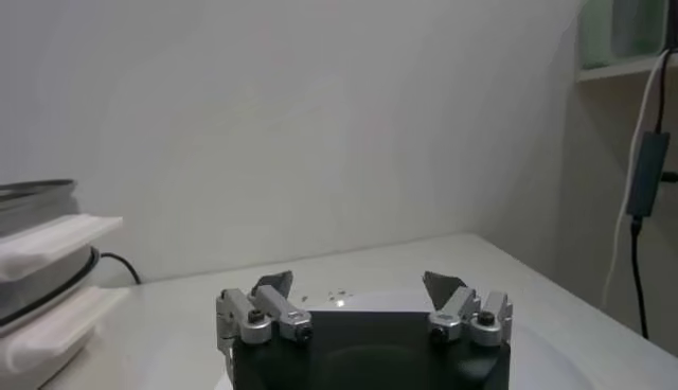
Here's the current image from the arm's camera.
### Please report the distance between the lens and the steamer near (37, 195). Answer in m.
0.237

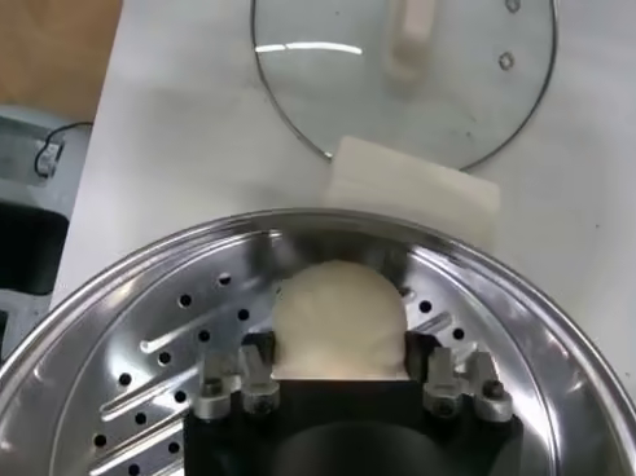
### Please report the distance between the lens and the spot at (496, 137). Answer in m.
0.390

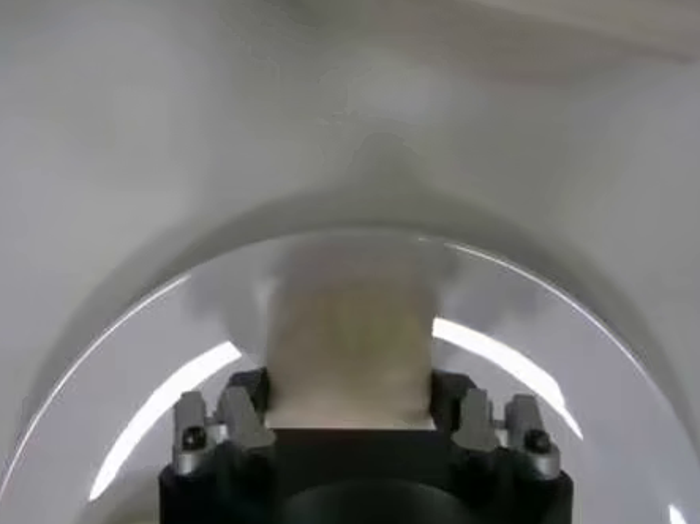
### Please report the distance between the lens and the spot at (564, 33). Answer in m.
0.248

